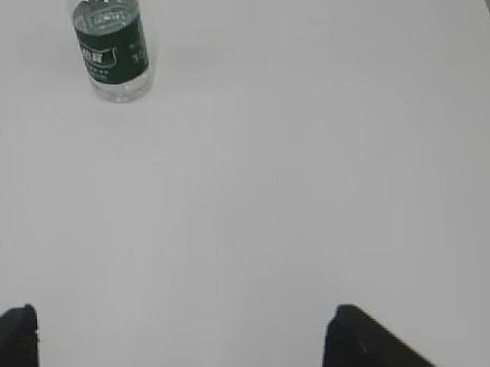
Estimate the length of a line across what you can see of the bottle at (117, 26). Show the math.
True span ≈ 5.6 cm
Edge pixels: (76, 35), (141, 22)
Span in the image = √((141 − 76)² + (35 − 22)²) = 66 px
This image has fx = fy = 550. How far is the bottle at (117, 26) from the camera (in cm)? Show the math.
Depth = focal length × true span / span in the image = 550 × 5.6 / 66 = 46.7 cm
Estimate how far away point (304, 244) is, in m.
0.408
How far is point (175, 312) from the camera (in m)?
0.383
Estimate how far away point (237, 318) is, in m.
0.377
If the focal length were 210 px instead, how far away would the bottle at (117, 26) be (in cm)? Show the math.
Depth = focal length × true span / span in the image = 210 × 5.6 / 66 = 17.8 cm
